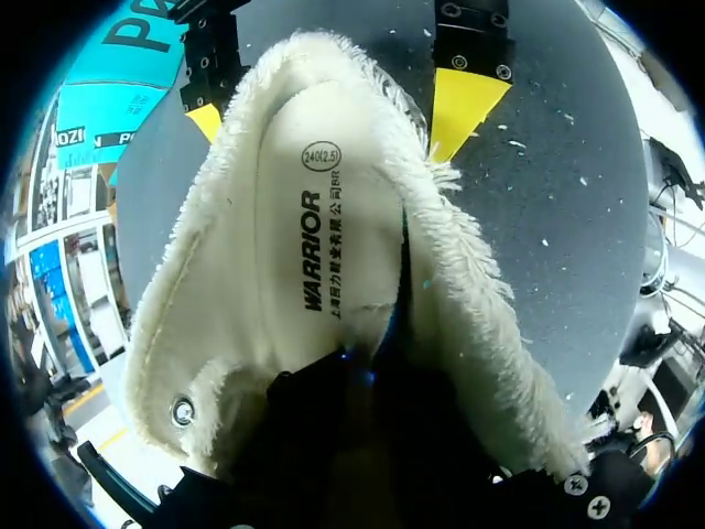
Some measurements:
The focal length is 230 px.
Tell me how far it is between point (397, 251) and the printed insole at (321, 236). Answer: 2.9 centimetres
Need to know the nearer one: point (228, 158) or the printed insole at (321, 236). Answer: Point (228, 158)
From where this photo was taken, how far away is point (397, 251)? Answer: 8.3 centimetres
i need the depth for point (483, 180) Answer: 8.1 centimetres
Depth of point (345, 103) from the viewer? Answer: 7.3 centimetres
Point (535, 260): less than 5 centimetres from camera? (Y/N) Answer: N
